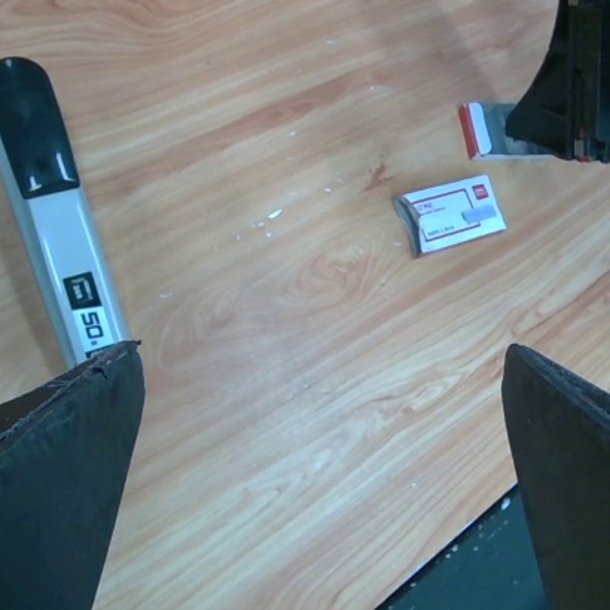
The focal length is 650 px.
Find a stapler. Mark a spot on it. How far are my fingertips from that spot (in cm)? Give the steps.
Where the fingertips would meet: at (321, 356), depth ≈ 14.9 cm
Stapler: at (55, 214), depth ≈ 28.4 cm
Forward = object depth - fingertip depth = 28.4 - 14.9 = 13.5 cm
Right of the fingertips ≈ -11.9 cm
Down from the fingertips ≈ -4.7 cm
Total distance = sqrt(forward^2 + right^2 + down^2) = sqrt(13.5^2 + (-11.9)^2 + (-4.7)^2) = 18.6 cm
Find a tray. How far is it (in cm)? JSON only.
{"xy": [494, 131], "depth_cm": 43.5}
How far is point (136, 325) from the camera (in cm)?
33.0
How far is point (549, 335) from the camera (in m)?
0.42
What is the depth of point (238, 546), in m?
0.32
